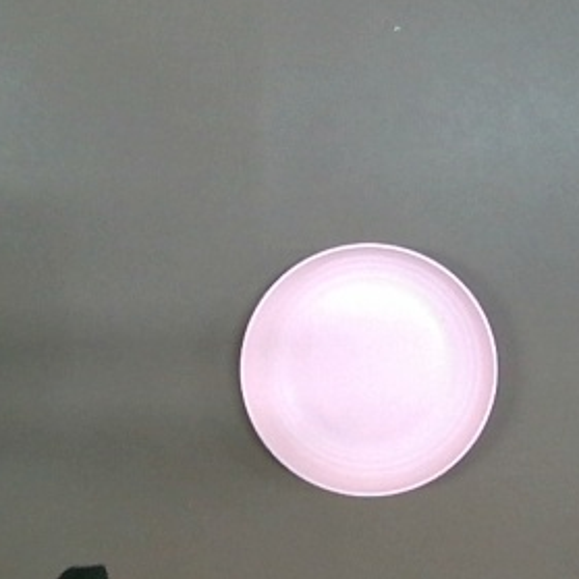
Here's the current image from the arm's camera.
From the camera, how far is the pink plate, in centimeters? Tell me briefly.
Somewhere near 63.3 cm.
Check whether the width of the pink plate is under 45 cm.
yes
